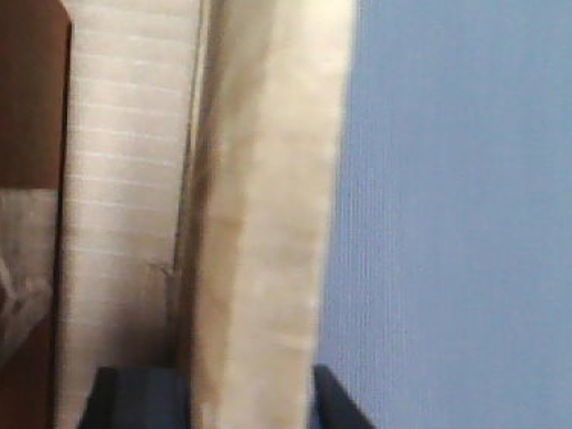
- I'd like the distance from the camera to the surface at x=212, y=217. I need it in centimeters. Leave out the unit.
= 9.1
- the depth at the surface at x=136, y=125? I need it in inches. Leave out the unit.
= 9.6
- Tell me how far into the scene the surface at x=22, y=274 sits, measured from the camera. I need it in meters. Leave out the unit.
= 0.151
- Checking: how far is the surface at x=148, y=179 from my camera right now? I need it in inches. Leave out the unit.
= 9.6
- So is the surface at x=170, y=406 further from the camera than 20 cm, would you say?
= No.
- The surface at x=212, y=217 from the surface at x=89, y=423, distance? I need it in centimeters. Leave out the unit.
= 3.0
